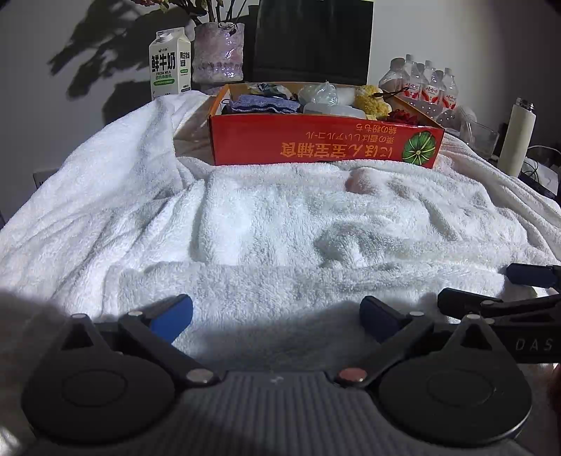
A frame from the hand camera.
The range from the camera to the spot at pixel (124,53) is 52.8 cm.
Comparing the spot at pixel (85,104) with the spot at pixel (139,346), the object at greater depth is the spot at pixel (85,104).
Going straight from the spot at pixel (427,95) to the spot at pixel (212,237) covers 67.3 cm.
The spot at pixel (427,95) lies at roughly 53.8 cm from the camera.
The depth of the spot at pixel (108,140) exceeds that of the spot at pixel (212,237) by 10.1 cm.
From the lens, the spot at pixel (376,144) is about 31.5 cm away.
